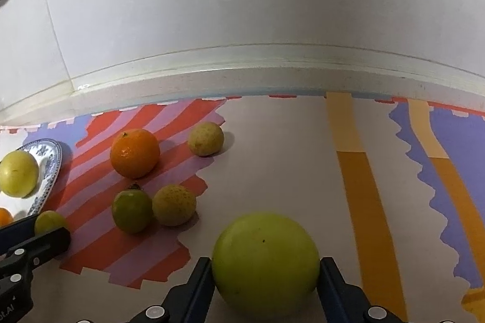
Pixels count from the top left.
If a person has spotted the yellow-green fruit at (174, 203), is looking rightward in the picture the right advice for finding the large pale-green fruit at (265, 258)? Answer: Yes.
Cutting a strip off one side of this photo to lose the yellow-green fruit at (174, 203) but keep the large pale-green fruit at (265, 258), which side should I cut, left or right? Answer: Left.
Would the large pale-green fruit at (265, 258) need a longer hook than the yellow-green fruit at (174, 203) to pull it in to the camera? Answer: No.
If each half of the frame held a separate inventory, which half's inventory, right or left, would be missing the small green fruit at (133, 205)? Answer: Right.
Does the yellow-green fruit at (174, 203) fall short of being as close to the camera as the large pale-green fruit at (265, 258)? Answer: Yes.
